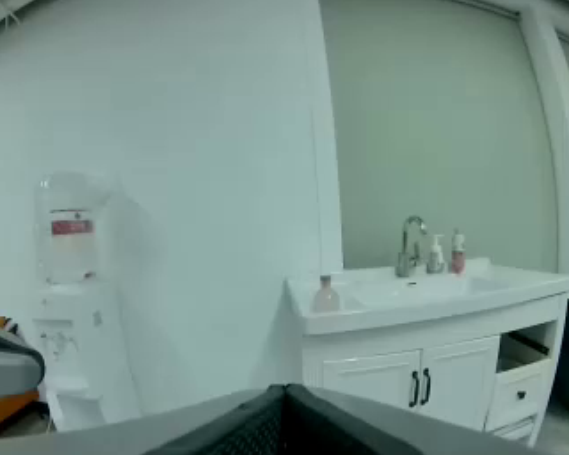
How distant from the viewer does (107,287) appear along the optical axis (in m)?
1.085

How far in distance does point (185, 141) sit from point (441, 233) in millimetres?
1332

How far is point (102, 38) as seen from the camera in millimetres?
1155

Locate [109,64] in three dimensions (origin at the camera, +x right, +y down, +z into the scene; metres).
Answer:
(-0.902, -0.864, 1.154)

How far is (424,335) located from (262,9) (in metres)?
1.549

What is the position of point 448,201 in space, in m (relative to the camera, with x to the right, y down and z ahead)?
(0.863, -0.147, 1.291)

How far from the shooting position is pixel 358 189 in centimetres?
129.2

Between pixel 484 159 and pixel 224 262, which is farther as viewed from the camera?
pixel 484 159

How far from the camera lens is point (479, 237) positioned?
50.55 inches

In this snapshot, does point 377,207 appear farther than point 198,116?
Yes

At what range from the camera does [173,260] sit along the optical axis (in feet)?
3.770

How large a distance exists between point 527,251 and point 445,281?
0.807m

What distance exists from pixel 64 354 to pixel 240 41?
1596 mm

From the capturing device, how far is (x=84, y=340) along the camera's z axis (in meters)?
0.875

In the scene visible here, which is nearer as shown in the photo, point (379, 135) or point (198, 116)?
point (198, 116)

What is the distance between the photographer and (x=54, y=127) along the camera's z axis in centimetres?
115.0

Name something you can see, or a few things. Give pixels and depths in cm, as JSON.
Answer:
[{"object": "bottle", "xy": [324, 294], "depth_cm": 71.9}]

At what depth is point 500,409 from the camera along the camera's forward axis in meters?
0.651
